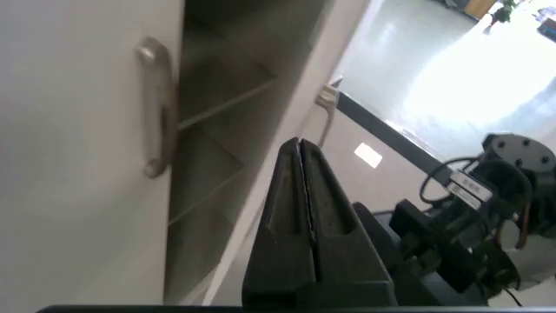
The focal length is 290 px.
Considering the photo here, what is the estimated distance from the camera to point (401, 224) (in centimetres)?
35.4

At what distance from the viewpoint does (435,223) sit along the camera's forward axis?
1.086 feet

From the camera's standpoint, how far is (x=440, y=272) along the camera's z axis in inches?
13.16

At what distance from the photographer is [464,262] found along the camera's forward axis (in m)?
0.312
